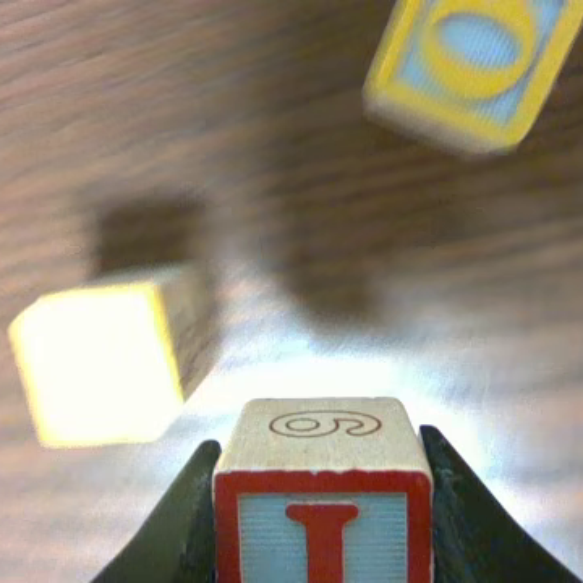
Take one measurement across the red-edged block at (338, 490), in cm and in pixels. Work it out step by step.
Actual size ≈ 3.0 cm
Edge pixels: (214, 490), (431, 490)
Size in pixels = 431 - 214 = 217 px
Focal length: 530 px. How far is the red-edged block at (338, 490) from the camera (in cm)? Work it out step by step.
Depth = focal length × actual size / size in pixels = 530 × 3.0 / 217 = 7.3 cm
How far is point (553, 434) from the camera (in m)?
0.14
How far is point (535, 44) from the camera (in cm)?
9.0
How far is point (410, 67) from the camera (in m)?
0.09
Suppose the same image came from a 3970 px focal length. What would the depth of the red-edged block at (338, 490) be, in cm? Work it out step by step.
Depth = focal length × actual size / size in pixels = 3970 × 3.0 / 217 = 54.9 cm
